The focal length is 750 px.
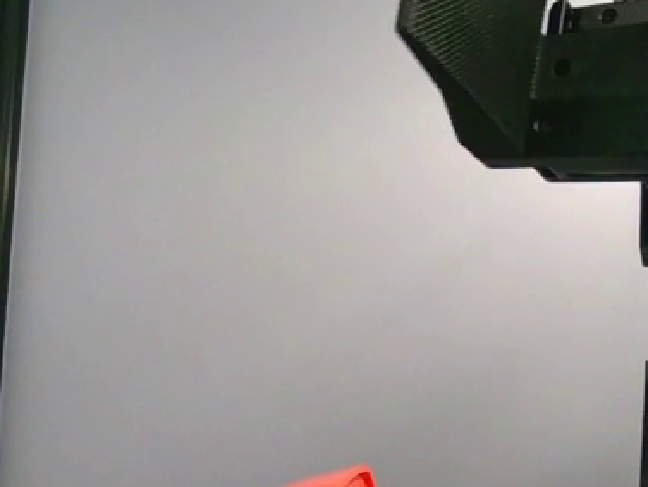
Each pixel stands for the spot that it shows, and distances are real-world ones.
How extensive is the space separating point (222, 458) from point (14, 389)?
283mm

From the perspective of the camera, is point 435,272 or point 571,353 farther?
point 435,272

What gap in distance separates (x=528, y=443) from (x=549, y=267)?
184mm

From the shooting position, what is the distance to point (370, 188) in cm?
83.8

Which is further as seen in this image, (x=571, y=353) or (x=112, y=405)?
(x=112, y=405)

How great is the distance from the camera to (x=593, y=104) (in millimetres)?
236

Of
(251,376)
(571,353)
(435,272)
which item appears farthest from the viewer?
(251,376)

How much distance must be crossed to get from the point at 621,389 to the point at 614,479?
9.1 cm

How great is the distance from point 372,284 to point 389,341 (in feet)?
0.213

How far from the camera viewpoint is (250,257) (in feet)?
2.879

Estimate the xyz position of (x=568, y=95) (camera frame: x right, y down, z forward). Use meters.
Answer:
(0.080, -0.049, 0.240)

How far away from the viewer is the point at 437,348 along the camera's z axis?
2.587ft

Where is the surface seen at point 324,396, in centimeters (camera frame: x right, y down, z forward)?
(0.2, 16.8, 82.6)

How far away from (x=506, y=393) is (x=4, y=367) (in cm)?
60.9

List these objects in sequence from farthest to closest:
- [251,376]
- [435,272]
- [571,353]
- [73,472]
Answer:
1. [73,472]
2. [251,376]
3. [435,272]
4. [571,353]

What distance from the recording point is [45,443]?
37.03 inches

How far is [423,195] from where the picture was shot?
0.815 metres

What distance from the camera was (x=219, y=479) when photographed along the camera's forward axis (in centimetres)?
85.7

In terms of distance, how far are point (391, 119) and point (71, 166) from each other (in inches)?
15.81

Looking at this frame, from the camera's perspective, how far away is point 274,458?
837mm

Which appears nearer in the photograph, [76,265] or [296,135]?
[296,135]

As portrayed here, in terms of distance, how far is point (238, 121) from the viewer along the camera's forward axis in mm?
905

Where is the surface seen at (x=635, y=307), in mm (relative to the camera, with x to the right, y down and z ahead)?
(317, 64, 721)
